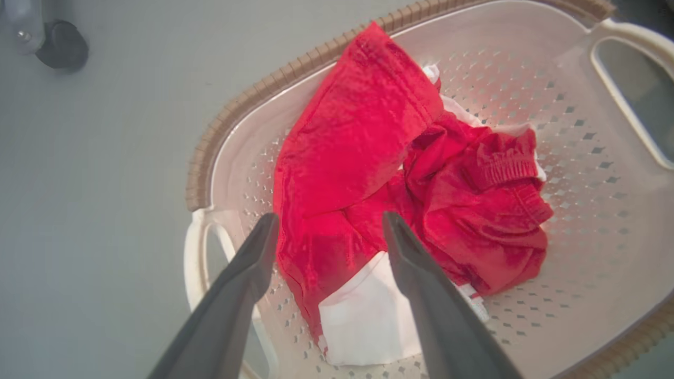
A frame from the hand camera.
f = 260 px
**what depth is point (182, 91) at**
0.355 m

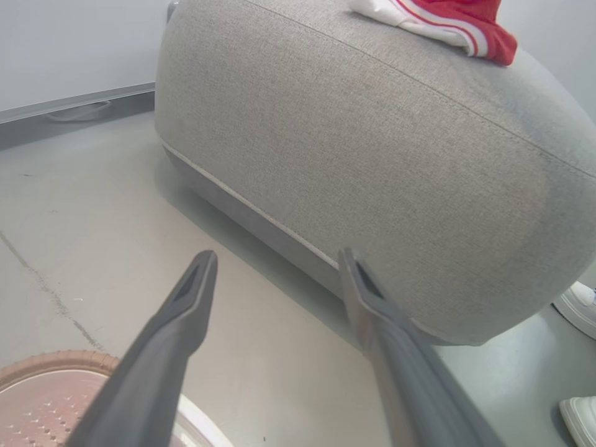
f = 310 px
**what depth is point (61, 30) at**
0.461 m

